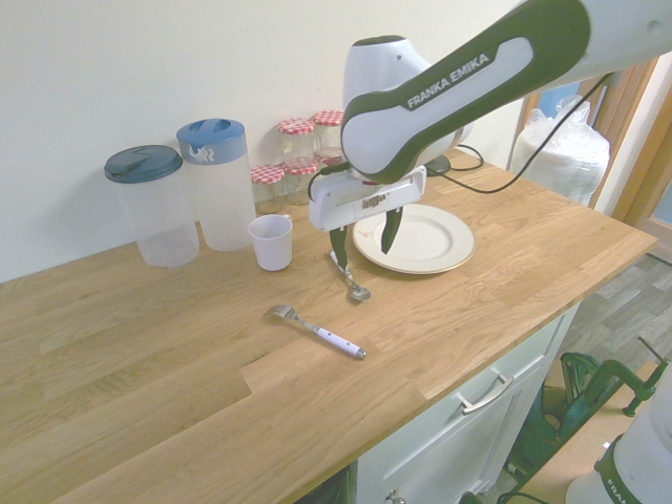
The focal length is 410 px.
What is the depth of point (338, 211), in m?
0.613
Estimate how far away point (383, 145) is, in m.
0.422
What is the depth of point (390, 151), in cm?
42.3
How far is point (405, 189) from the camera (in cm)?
65.8
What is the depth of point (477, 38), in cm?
34.0
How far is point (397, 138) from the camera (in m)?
0.413
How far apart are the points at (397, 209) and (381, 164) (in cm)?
25.6
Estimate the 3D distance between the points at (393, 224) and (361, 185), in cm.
12.1
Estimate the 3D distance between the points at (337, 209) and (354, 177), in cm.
5.2
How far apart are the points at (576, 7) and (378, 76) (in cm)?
23.9
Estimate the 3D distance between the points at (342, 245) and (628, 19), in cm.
44.8
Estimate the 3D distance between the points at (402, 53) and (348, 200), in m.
0.210
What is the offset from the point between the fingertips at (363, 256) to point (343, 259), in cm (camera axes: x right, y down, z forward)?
-3.6, 0.5, -3.8
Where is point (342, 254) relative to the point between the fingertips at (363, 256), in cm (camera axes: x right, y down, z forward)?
-3.8, -0.4, -4.7
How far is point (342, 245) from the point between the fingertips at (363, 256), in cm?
7.3
